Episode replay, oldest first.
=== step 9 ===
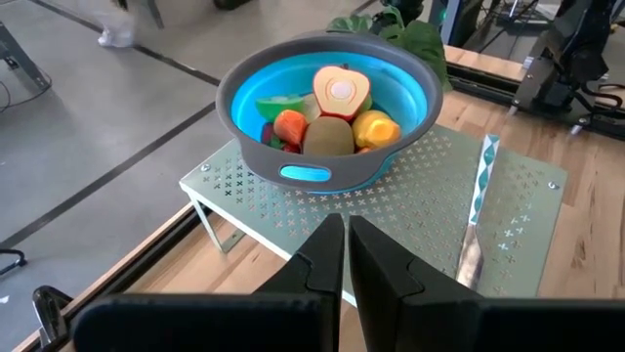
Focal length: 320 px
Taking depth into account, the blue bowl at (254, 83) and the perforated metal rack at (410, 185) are nineteen centimetres apart.
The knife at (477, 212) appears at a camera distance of twenty-seven centimetres.
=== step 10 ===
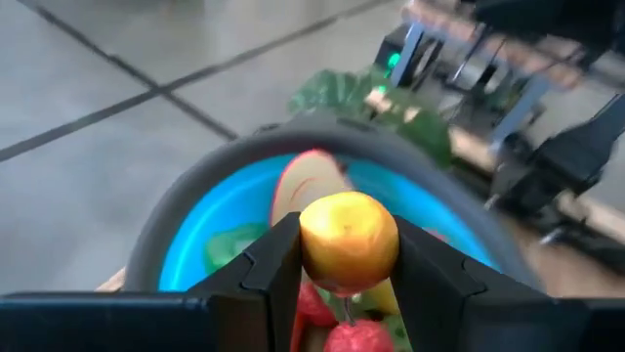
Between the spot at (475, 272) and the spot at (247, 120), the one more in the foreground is the spot at (475, 272).
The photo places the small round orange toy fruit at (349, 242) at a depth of eight centimetres.
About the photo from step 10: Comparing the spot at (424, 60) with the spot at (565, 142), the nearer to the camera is the spot at (565, 142).
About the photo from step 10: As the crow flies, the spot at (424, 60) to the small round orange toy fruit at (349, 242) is two hundred seventy-five centimetres.
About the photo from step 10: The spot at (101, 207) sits one hundred thirty-two centimetres from the camera.
